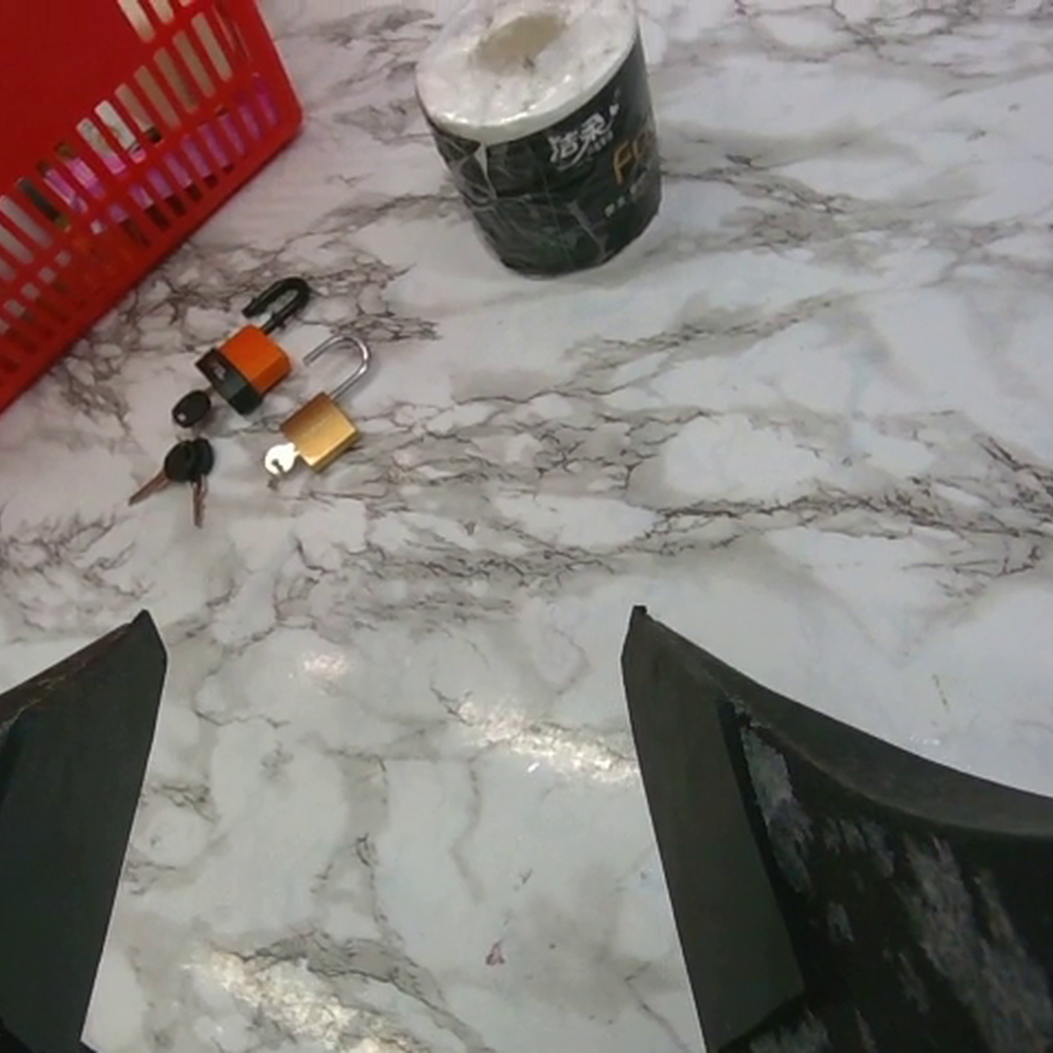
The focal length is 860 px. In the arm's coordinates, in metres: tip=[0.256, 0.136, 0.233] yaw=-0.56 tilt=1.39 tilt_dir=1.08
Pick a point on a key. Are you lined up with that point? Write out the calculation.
Key: pixel (187, 463)
Going straight down, the gripper lands at: (616, 838)
Offset right in the image ≈ -0.210 m
Offset up in the image ≈ 0.211 m
Image right, in the arm's axes = (cos(yaw), sin(yaw)) = (cos(-0.56), sin(-0.56)) = (0.847, -0.531)
Image up, in the arm's axes = (-sin(yaw), cos(yaw)) = (0.531, 0.847)
Move = offset right × image right + offset up × image up = -0.210 × (0.847, -0.531) + 0.211 × (0.531, 0.847) = (-0.066, 0.290) m
Target = tip + move = (0.256, 0.136) + (-0.066, 0.290) = (0.190, 0.426) m
Length of the move = √((-0.066)² + 0.290²) = 0.297 m
Lined up (within 0.02 m)? 0.297 ≥ 0.02, so no
